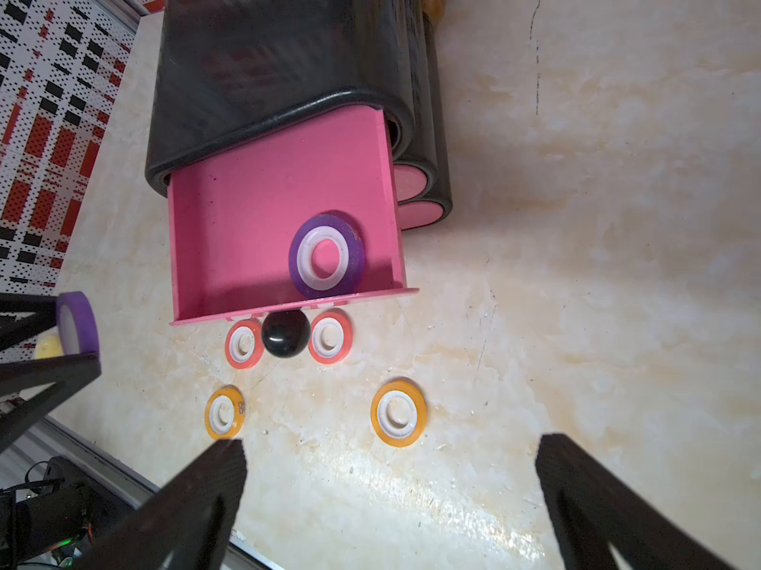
What distance along the pointing axis separates the jaws from the round black knob?
=> 4.1 inches
does the gripper's pointing line pass within 1.8 inches of the round black knob
=> no
